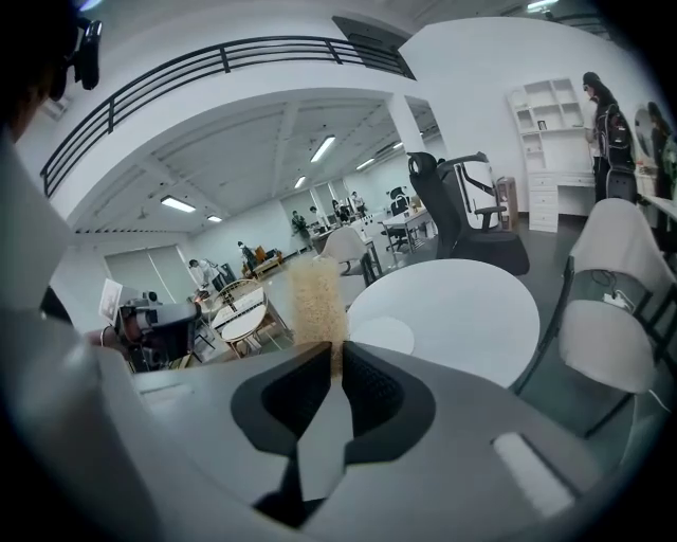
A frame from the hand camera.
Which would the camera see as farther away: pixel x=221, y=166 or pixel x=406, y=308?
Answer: Pixel x=221, y=166.
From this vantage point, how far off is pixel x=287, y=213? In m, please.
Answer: 5.27 m.
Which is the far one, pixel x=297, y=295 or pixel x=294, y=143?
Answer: Pixel x=294, y=143.
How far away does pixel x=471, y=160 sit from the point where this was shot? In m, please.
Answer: 1.24 m.
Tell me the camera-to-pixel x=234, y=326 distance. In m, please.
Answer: 1.14 m.
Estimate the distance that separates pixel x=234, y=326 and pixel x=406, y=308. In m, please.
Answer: 1.33 m.
